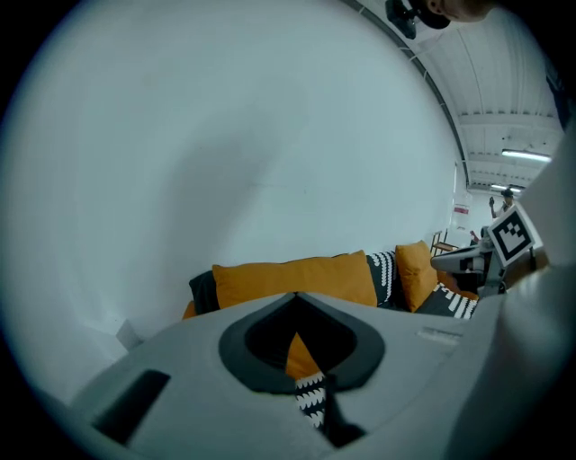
- the small cushion located at column 412, row 269 depth (from camera): 58.0 cm
- deeper object, the surface at column 325, row 283 vs the surface at column 389, row 305: the surface at column 389, row 305
- the long cushion located at column 292, row 280 observed depth: 34.2 cm
- the surface at column 203, row 133 / the surface at column 326, row 240 distance: 55.1 cm
